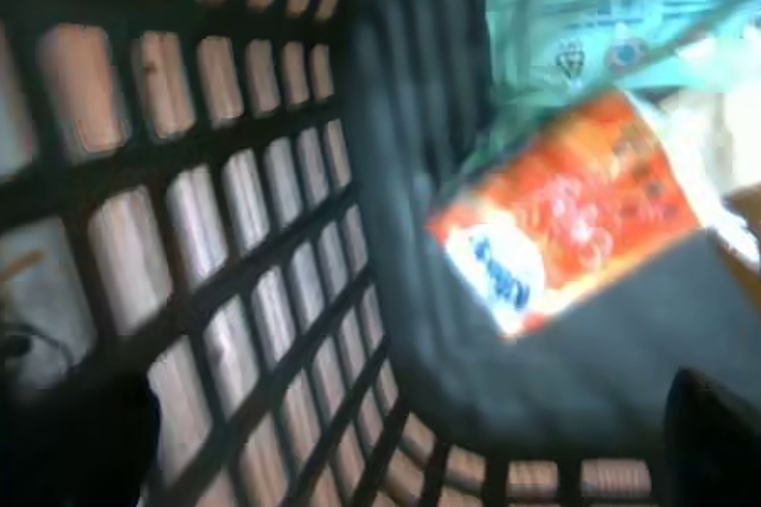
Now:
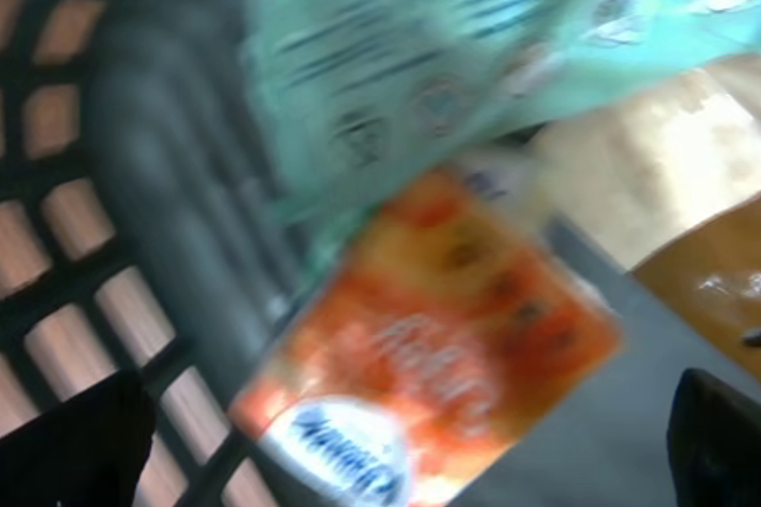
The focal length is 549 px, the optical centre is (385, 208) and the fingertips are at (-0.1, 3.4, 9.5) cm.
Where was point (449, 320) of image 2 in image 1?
[597, 187]
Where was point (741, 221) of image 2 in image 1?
out of view
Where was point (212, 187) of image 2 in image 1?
[406, 82]
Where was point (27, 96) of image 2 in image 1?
out of view
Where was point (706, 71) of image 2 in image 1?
out of view
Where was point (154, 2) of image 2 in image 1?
out of view
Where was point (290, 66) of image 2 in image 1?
[537, 3]
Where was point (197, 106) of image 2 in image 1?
[416, 18]
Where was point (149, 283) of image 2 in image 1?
[344, 136]
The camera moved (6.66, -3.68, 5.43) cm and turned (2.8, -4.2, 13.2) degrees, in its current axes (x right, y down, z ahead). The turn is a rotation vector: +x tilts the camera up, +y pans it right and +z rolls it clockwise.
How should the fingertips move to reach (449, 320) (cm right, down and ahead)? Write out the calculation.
Match in image 1: (597, 187)
Lens distortion: small
Corrected for the turn = (597, 187) rotated by (-2.8, 4.2, -13.2) degrees = (636, 159)
Shift in x = 636 - 449 = 187 px
Pixels from centre = 636 - 385 = 251 px
Depth = (focal length × move right - pixels from centre × move ahead) / shift = (549 × 6.66 - 251 × 5.43) / 187 = (3656.34 - 1362.93) / 187 = 2293.41 / 187 = 12.3 cm
Right of the camera = (x - centre x) × depth / focal length = (449 - 385) × 12.3 / 549 = 1.4 cm
Down from the camera = (y - centre y) × depth / focal length = (320 - 208) × 12.3 / 549 = 2.5 cm
From the fingertips = (right, down, depth) - fingertips = (1.4, 2.5, 12.3) - (-0.1, 3.4, 9.5) = (1.5, -0.9, 2.8) cm
Between the fingers? no
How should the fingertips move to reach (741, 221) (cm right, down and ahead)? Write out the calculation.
Match in image 1: out of view, so can't triangulate
Depth by eye ≈ 13.3 cm
Right of the camera = (x - centre x) × depth / focal length = (741 - 385) × 13.3 / 549 = 8.6 cm
Down from the camera = (y - centre y) × depth / focal length = (221 - 208) × 13.3 / 549 = 0.3 cm
From the fingertips = (right, down, depth) - fingertips = (8.6, 0.3, 13.3) - (-0.1, 3.4, 9.5) = (8.7, -3.1, 3.8) cm
Between the fingers? no
